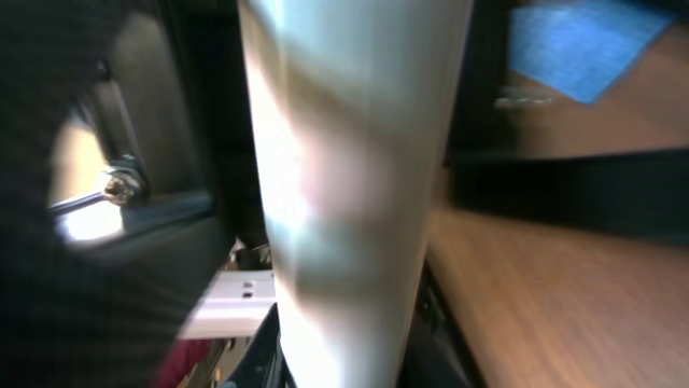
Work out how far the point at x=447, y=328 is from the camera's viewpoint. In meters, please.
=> About 0.412 m.
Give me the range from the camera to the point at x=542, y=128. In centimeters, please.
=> Roughly 37.5 cm.
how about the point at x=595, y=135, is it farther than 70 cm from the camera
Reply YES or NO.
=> NO.
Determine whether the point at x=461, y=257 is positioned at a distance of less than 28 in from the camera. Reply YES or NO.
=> YES.
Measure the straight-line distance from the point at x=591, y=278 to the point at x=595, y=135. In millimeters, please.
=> roughly 131 mm
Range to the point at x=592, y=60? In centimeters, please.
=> About 34.1 cm from the camera.
